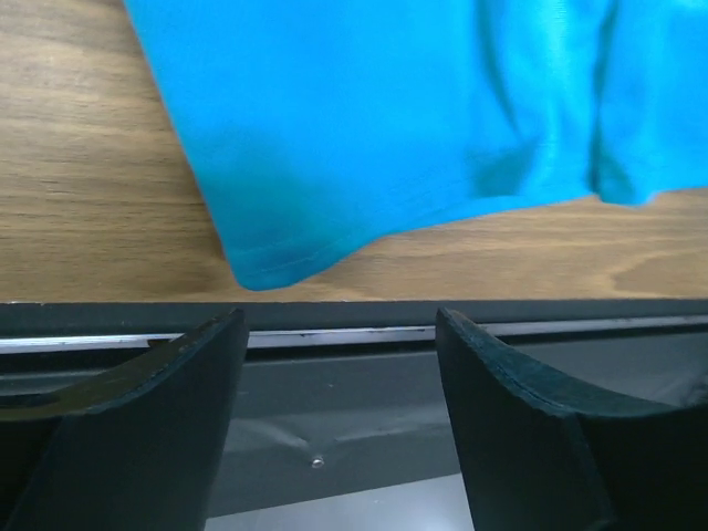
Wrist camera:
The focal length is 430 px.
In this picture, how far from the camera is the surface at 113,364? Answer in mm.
172 mm

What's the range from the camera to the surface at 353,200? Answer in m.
0.152 m

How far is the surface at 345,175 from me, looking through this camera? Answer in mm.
146 mm

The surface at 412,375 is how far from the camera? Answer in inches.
8.9 in

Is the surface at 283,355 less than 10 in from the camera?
Yes

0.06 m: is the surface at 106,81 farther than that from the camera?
Yes

